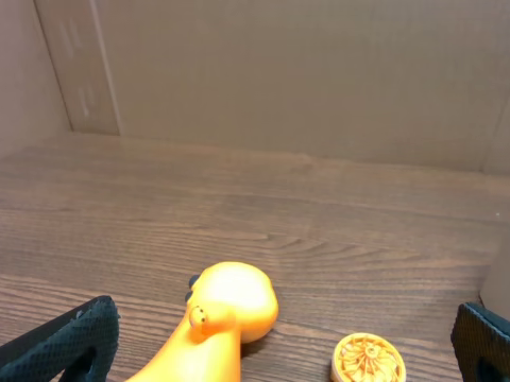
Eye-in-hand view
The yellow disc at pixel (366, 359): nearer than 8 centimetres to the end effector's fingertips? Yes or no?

No

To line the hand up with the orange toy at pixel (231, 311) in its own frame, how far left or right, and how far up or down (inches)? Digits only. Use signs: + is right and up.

-1.5, -4.0

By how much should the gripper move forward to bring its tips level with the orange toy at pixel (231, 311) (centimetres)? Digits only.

10.3

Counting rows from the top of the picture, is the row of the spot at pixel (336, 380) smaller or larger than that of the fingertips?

Larger

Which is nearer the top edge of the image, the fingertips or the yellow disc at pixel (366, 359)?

The fingertips

